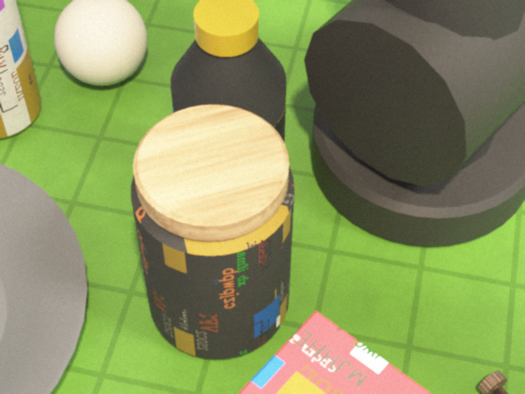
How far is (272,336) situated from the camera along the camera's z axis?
1.691ft

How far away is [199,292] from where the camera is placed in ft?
1.498

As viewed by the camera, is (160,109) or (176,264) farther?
(160,109)

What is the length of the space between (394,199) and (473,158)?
0.052 m

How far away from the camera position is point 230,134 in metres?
0.446

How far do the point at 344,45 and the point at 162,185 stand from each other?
122mm

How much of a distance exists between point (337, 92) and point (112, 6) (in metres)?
0.162

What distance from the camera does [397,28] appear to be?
45.9 centimetres

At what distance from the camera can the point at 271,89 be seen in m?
0.480

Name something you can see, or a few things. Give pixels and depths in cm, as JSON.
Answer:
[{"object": "ball", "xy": [100, 40], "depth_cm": 58.6}]

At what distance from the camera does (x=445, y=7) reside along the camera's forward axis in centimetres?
45.3

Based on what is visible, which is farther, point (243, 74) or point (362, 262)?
point (362, 262)

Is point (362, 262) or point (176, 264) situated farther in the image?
point (362, 262)

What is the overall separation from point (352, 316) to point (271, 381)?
0.812 feet

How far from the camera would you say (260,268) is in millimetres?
453

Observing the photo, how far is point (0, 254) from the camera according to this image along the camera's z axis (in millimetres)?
545

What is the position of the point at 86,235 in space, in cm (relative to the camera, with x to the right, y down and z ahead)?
(-9.9, 2.2, 56.1)

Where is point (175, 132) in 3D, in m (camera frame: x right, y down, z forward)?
(-0.039, -0.029, 0.447)
